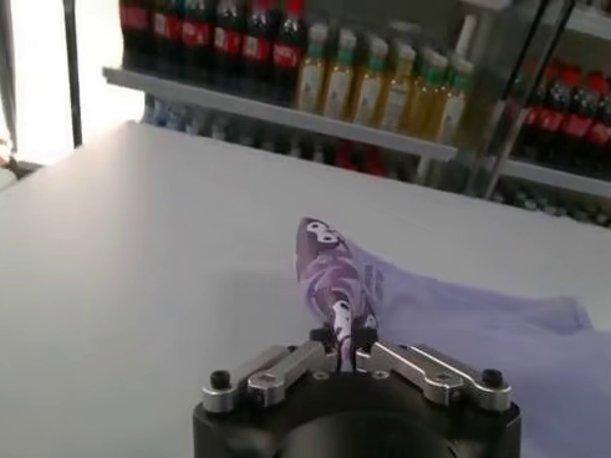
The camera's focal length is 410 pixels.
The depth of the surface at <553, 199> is 132.2 centimetres.
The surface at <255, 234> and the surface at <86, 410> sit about 19.4 centimetres from each other.
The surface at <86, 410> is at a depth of 19.8 centimetres.
